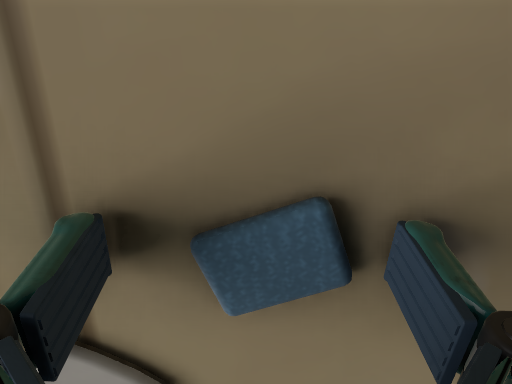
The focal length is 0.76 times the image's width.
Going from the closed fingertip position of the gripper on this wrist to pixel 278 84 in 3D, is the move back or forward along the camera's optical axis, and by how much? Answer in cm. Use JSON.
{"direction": "back", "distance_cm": 2.2}

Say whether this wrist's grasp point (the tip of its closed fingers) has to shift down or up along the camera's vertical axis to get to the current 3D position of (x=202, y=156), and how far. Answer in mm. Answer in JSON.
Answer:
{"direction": "up", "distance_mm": 29}

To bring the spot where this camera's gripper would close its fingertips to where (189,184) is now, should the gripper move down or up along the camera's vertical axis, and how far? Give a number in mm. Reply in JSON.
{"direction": "up", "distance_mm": 21}

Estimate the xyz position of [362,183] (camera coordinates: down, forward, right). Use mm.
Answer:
(-3, 129, 35)

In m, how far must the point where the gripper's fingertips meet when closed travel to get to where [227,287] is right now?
0.02

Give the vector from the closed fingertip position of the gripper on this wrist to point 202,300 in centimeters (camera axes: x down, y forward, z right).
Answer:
(2.4, 1.8, -1.9)

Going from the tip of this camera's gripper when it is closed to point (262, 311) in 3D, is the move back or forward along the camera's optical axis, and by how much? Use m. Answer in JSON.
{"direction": "forward", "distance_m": 0.021}

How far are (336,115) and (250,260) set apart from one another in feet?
0.18

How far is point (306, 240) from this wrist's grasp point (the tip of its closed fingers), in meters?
0.02

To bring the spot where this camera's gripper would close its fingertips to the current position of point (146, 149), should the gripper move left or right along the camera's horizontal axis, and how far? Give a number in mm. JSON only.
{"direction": "left", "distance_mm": 32}

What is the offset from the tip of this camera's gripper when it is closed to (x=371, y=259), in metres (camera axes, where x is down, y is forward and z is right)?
(0.007, 0.009, 0.044)

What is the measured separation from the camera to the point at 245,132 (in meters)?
0.12

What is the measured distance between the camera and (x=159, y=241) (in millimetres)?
139

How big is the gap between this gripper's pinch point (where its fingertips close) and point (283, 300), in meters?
0.03

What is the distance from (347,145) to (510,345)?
0.217 ft

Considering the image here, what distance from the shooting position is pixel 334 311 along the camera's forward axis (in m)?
0.16

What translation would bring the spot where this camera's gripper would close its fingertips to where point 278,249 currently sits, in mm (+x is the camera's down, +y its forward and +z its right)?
(1, -5, 9)

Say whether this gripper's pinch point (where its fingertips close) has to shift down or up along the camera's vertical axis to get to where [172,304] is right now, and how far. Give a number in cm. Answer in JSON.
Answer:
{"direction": "down", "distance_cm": 2.6}

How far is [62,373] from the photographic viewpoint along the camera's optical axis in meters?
0.16

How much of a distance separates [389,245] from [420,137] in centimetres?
4.1
